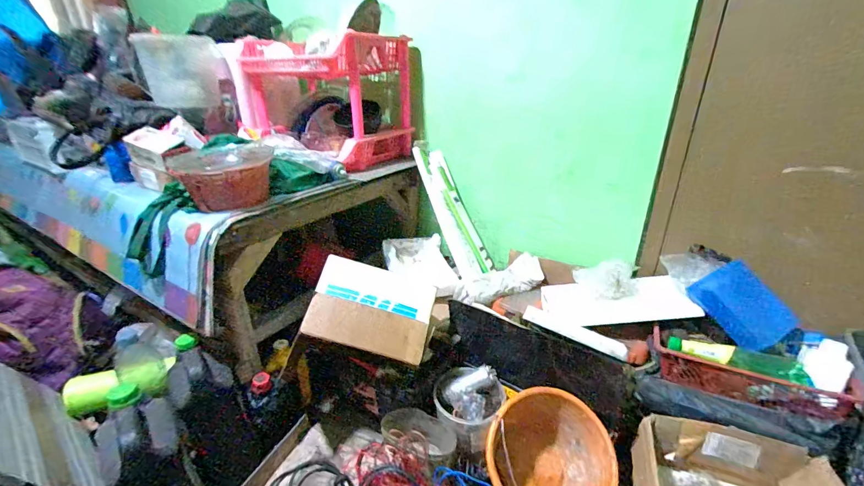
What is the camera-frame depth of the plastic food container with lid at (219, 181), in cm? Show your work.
Edge pixels: (166, 168), (273, 155)
Actual size parallel to the image plane: about 24.9 cm
Apparent size = sqrt((273 - 166)^2 + (168 - 155)^2) = 108 px
Focal length: about 370 px
Depth = focal length * actual size / apparent size = 370 * 24.9 / 108 = 85.3 cm
